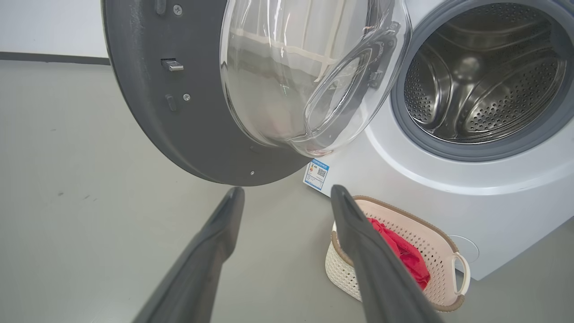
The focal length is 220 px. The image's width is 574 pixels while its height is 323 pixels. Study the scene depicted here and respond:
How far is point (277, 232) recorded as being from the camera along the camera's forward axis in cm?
63.3

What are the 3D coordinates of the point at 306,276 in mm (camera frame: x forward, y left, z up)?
(558, -49, -273)

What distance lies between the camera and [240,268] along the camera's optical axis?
1.764 ft

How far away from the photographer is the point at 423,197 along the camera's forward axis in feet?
1.96

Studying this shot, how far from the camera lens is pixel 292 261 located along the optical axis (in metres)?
0.58

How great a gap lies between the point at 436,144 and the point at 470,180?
0.12 m

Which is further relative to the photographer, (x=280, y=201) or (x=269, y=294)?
(x=280, y=201)

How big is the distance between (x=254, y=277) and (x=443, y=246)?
0.50 m

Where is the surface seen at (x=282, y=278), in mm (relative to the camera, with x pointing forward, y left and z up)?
(542, 11, -271)

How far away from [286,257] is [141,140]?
65.9 cm

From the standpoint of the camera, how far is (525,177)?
17.59 inches

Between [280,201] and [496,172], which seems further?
[280,201]

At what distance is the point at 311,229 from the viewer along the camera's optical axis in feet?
2.19

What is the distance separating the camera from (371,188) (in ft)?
2.32

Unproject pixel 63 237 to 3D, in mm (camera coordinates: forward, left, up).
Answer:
(492, 537, -161)

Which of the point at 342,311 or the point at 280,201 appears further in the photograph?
the point at 280,201

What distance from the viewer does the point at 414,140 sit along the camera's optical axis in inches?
22.30

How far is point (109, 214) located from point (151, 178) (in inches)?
6.00

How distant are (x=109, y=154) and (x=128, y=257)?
0.39 m

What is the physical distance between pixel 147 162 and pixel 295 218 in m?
0.52

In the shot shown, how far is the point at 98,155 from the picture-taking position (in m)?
0.68
